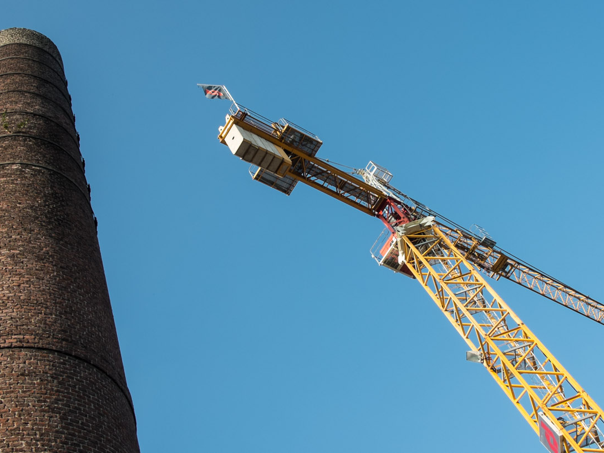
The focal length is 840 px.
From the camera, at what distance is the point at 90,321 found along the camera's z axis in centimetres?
1200

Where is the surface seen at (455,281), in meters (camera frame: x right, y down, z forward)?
(5.43, 1.94, 29.65)

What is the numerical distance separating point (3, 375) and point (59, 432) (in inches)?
43.1

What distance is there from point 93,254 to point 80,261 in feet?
2.61

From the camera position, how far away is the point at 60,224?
13424mm

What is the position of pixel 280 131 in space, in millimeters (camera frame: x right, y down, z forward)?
(-762, -3391, 30027)

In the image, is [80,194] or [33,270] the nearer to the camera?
[33,270]

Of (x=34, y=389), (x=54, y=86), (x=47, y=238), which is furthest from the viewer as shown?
(x=54, y=86)

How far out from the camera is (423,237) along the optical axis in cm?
3169

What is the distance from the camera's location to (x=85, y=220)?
14.4 meters

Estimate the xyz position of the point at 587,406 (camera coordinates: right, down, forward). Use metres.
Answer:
(8.42, 5.31, 24.61)

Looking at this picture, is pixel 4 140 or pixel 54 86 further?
pixel 54 86

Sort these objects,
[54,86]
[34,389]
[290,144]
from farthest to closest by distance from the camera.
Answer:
1. [290,144]
2. [54,86]
3. [34,389]

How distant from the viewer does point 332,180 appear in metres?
31.6

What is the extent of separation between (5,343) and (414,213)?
23.1 meters

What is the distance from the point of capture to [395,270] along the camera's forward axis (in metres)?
32.4

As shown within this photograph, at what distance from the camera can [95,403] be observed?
35.4 feet

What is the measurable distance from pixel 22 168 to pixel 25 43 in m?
6.13

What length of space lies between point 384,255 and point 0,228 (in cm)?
2127

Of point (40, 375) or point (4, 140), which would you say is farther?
point (4, 140)

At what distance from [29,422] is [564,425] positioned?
1843cm

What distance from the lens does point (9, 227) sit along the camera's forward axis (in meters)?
12.8

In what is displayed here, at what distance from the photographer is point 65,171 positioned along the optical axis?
48.9 feet
